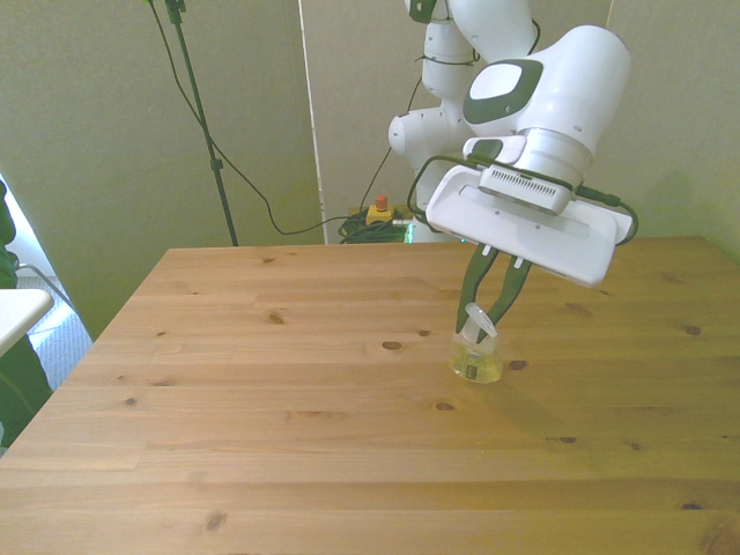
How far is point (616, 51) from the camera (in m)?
0.45
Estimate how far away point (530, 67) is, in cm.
48.4
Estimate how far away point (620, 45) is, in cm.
45.3
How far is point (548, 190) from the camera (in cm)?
46.4
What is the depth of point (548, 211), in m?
0.47
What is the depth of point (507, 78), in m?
0.50
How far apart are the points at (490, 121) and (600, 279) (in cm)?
21.6
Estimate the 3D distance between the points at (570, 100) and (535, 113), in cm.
3.5
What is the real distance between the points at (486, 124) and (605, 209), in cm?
17.0
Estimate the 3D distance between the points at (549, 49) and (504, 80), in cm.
6.1
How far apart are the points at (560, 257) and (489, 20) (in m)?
0.39
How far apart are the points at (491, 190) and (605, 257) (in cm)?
13.4
